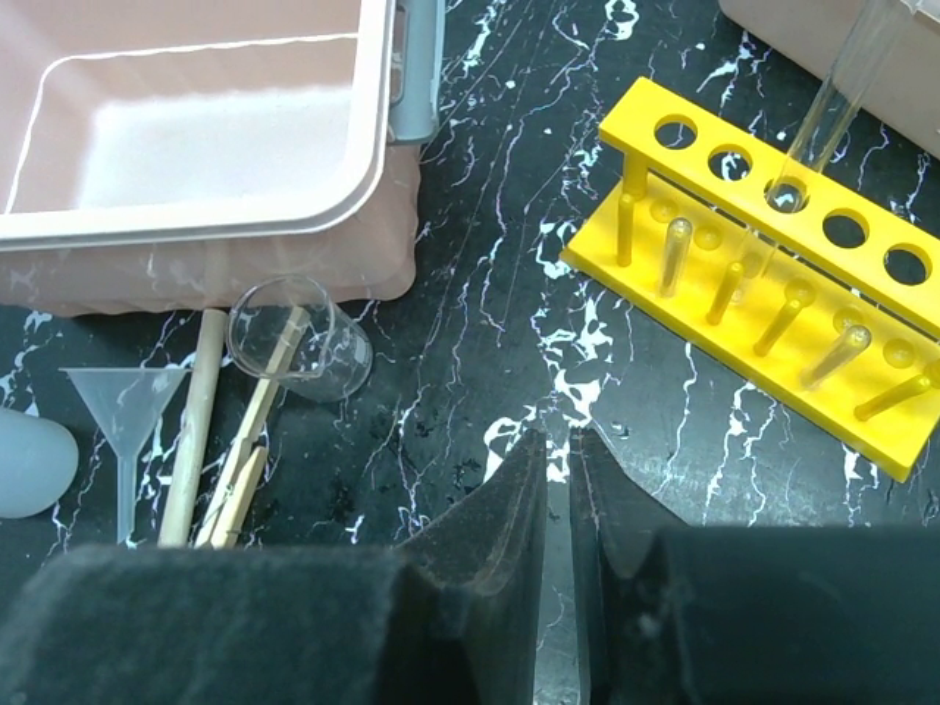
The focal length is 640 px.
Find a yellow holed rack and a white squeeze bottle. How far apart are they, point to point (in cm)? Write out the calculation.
Yellow holed rack: pixel (868, 382), depth ≈ 35.2 cm
White squeeze bottle: pixel (8, 451), depth ≈ 33.3 cm
Offset across the image ≈ 46.4 cm
Depth offset = 35.2 − 33.3 = 1.9 cm
Total distance = √(offset across the image² + depth offset²) = √(46.4² + 1.9²) = 46.4 cm
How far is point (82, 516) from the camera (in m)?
0.374
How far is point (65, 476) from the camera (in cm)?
36.9
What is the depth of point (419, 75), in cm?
29.4
